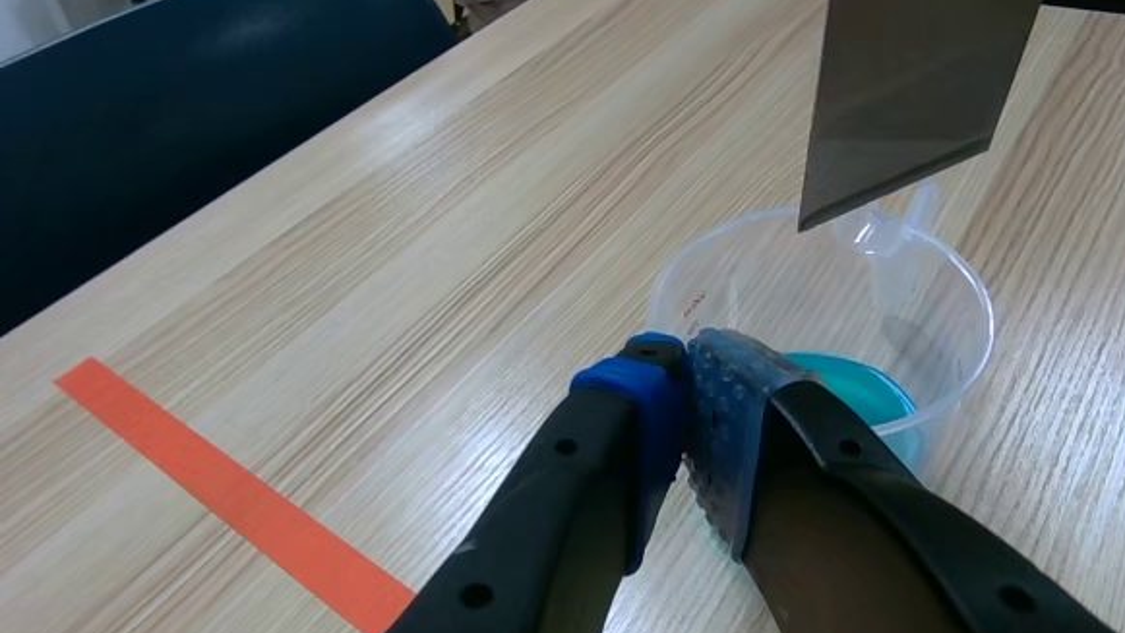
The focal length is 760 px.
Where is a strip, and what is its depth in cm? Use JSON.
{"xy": [264, 517], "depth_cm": 29.4}
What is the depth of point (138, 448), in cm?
32.8
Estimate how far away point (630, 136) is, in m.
0.452
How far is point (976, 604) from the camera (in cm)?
6.1
